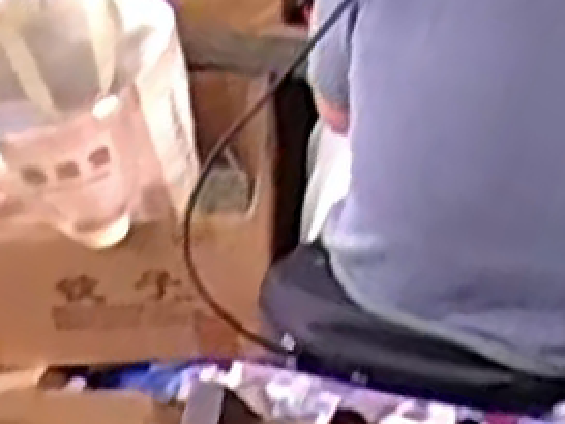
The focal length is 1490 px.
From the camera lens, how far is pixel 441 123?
3.571 ft

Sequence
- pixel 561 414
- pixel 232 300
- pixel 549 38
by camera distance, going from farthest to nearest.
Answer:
pixel 232 300, pixel 561 414, pixel 549 38

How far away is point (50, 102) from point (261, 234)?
26.1 centimetres

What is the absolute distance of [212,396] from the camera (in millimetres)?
937

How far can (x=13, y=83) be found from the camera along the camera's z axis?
1.450 metres

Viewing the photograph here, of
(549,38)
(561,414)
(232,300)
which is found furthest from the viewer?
(232,300)

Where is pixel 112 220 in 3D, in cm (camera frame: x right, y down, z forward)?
(-15.7, 0.8, 138.5)

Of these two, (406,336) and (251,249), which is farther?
(251,249)

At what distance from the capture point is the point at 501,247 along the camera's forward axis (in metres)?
1.101

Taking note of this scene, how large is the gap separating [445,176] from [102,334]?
1.634 ft

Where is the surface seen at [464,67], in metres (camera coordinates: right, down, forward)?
(0.129, -0.103, 1.066)

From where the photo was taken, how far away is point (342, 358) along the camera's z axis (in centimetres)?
115.3

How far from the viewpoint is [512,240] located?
1.097 m

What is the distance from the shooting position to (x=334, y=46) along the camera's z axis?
3.880ft

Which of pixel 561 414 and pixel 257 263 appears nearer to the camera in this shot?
pixel 561 414

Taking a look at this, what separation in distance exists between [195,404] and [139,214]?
0.492m

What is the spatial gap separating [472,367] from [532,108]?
0.209 metres

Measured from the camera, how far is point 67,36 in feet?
4.742

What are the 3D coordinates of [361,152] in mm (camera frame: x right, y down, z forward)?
(59, -45, 1129)

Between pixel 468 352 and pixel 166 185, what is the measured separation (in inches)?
16.73

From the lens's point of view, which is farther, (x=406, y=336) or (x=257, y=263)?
(x=257, y=263)

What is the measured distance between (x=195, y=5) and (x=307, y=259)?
1.211 feet

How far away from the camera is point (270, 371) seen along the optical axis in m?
1.123
